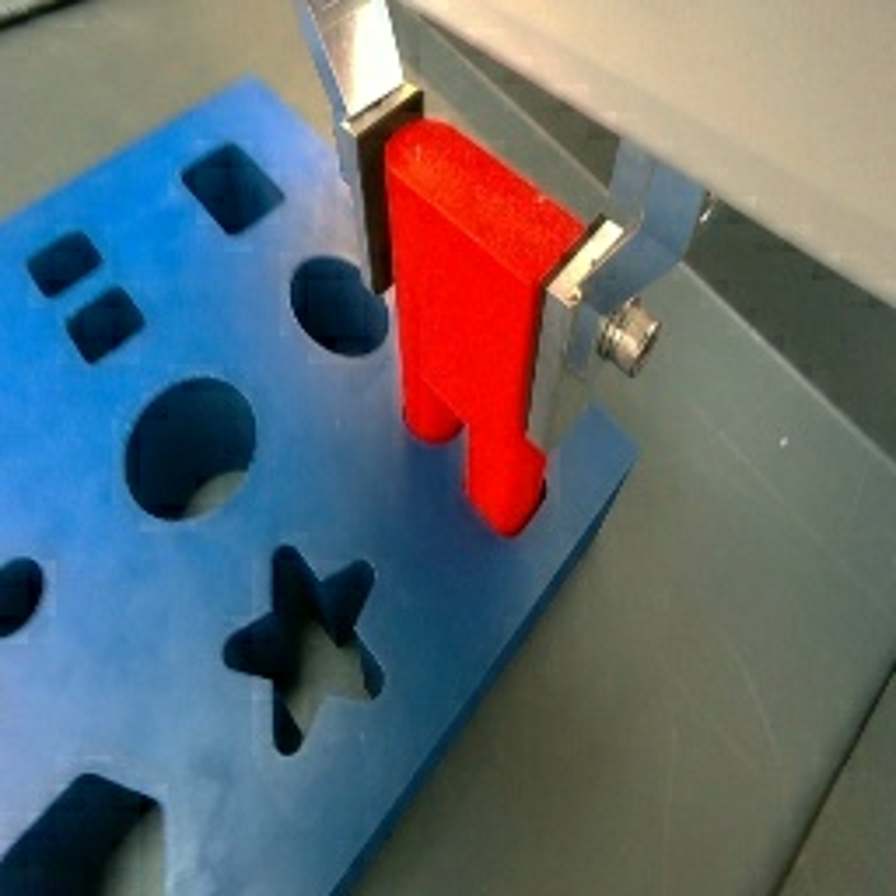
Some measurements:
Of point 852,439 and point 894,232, point 852,439 is lower.
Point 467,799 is 0 mm above the table.
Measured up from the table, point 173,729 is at 49 mm.
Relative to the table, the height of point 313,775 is 49 mm.
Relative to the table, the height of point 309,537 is 49 mm.
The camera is 206 mm above the table.
